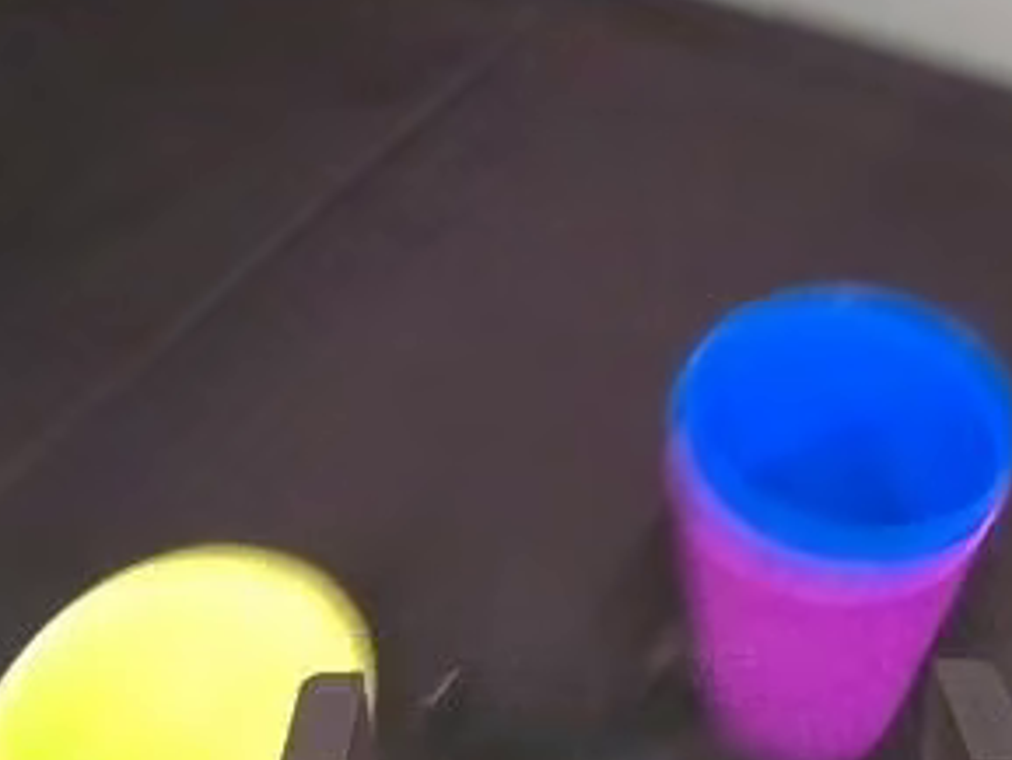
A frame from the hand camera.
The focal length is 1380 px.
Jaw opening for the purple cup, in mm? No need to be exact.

57 millimeters.

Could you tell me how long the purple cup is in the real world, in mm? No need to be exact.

97 millimeters.

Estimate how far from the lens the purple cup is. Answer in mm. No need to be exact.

297 millimeters.

